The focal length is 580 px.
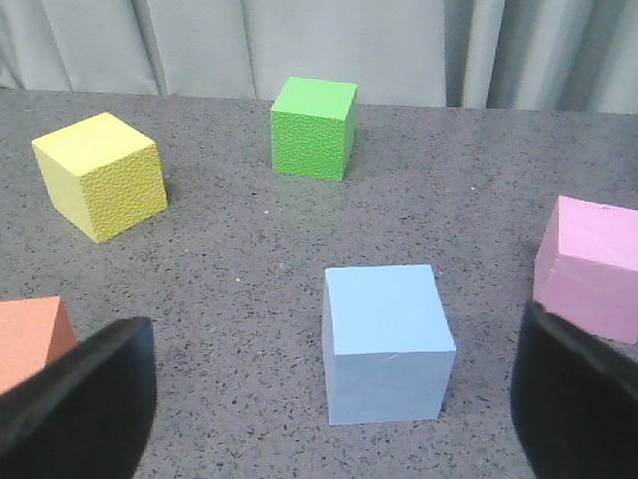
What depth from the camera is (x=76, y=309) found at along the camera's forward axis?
1.233 feet

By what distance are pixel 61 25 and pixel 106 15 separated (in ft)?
0.15

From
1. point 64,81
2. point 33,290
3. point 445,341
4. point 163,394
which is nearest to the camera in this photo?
point 445,341

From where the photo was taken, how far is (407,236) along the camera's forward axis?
0.44 meters

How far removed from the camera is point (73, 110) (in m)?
0.56

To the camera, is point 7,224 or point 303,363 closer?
point 303,363

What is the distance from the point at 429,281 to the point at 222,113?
0.33 m

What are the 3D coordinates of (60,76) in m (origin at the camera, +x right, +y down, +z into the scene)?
(-0.259, -0.164, 0.586)

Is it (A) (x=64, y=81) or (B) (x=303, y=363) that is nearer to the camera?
(B) (x=303, y=363)

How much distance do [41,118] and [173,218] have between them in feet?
0.68

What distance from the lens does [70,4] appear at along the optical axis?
0.53 metres

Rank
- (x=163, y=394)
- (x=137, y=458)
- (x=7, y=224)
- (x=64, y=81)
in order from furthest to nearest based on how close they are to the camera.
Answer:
(x=64, y=81) → (x=7, y=224) → (x=163, y=394) → (x=137, y=458)

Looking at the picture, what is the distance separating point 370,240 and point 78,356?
35.4 centimetres

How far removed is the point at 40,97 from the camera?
580 millimetres

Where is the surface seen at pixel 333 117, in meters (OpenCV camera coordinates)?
(0.011, -0.095, 0.447)

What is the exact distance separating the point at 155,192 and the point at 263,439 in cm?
21.0

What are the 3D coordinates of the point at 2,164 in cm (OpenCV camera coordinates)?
(-26.4, -6.3, 49.2)

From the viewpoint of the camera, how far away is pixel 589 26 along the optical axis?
22.63 inches

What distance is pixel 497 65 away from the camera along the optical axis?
588 millimetres

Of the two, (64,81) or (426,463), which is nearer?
(426,463)

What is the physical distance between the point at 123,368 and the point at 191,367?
261 millimetres

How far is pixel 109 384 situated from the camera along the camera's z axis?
88 mm

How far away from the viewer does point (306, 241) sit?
429mm
